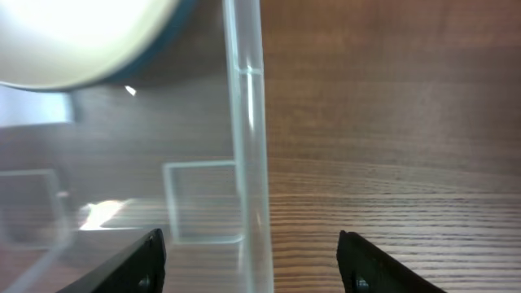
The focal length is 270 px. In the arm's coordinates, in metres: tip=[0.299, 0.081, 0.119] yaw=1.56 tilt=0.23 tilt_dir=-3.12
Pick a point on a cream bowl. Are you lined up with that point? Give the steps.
Cream bowl: at (73, 32)
Where the gripper would land: (260, 156)
Offset right in the image ≈ -0.135 m
Offset up in the image ≈ 0.094 m
Image right, in the arm's axes = (cos(yaw), sin(yaw)) = (cos(1.56), sin(1.56)) = (0.011, 1.000)
Image up, in the arm's axes = (-sin(yaw), cos(yaw)) = (-1.000, 0.011)
Move = offset right · image right + offset up · image up = -0.135 · (0.011, 1.000) + 0.094 · (-1.000, 0.011) = (-0.095, -0.134) m
Goal = tip + move = (0.299, 0.081) + (-0.095, -0.134) = (0.204, -0.053) m
Distance to move = √((-0.095)² + (-0.134)²) = 0.164 m
Lined up (within 0.02 m)? 0.164 ≥ 0.02, so no
